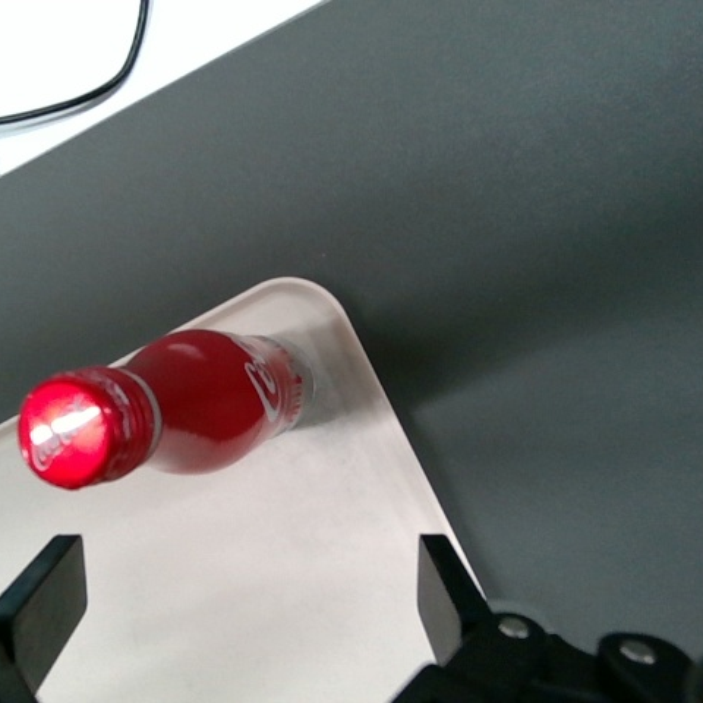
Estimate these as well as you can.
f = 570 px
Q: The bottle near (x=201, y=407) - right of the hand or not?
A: No.
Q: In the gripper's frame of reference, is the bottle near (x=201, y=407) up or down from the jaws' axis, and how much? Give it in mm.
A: Go 35 mm up.
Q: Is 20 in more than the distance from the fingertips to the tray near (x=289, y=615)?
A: Yes.
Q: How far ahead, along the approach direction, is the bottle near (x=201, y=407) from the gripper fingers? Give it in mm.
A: That'd be 16 mm.
